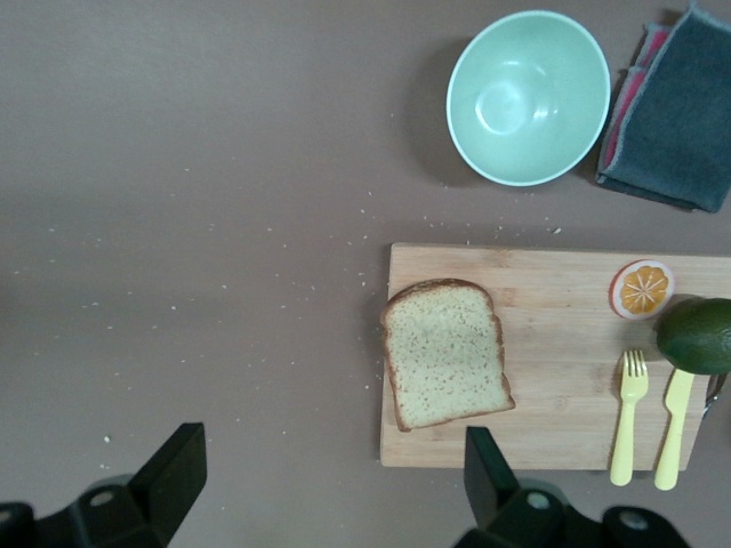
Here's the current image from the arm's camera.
1. gripper pushed 12 cm where it points... still short of the orange slice? Reply YES or NO.
YES.
2. whats the distance to the yellow fork from the gripper fingers
39.6 cm.
3. Up or down from the gripper's aim in the wrist cam: how far to the orange slice?
Up by 2.1 cm.
4. My fingers vs the orange slice: how far apart, left to right?
Right by 26.3 cm.
5. Q: lateral offset of the avocado from the end effector's fingertips.
Right by 28.7 cm.
6. How far forward along the approach axis does the avocado sit relative to the gripper's fingertips?
19.8 cm.
